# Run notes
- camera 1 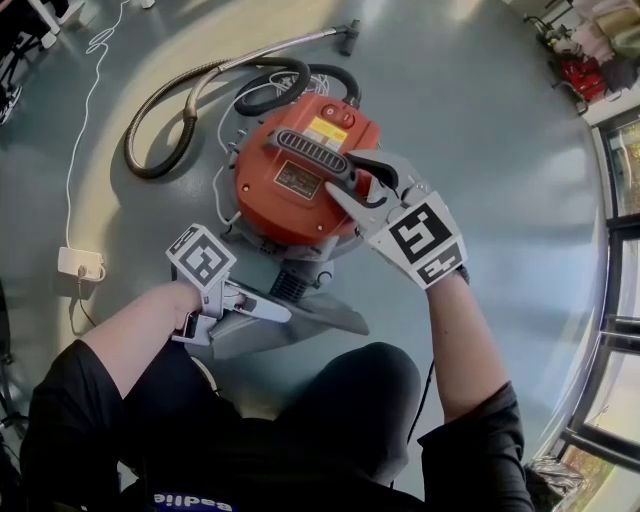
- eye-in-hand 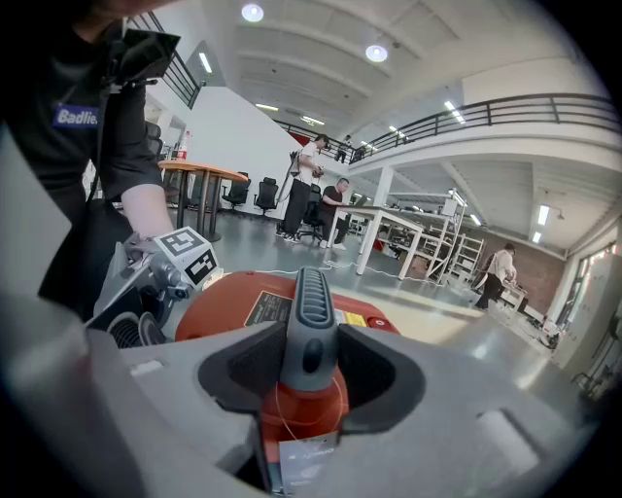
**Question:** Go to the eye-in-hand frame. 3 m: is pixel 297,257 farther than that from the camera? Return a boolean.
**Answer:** false

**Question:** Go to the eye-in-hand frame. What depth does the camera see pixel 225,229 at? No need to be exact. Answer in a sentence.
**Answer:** Pixel 225,229 sits about 2.0 m away.

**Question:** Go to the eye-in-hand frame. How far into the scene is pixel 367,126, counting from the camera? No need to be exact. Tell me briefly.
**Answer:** Around 5.3 m.

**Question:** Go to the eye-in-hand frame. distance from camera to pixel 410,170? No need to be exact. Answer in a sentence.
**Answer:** Its depth is about 3.4 m.

